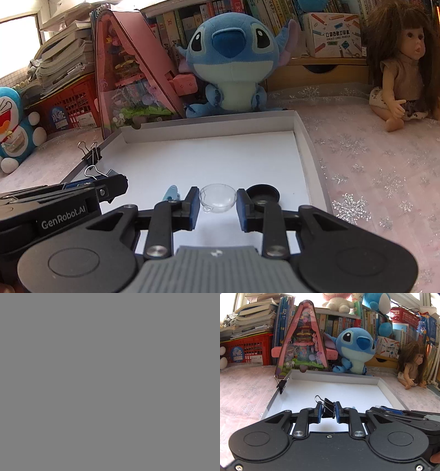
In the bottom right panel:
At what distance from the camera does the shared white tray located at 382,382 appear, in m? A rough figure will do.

0.31 m.

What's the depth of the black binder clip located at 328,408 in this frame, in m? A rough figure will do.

0.15 m.

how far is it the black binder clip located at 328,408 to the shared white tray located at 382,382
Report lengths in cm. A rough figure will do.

24 cm.

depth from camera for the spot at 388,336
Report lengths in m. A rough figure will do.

0.42 m.

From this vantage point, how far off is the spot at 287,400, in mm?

217 mm.

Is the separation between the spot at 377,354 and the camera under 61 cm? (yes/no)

Yes.

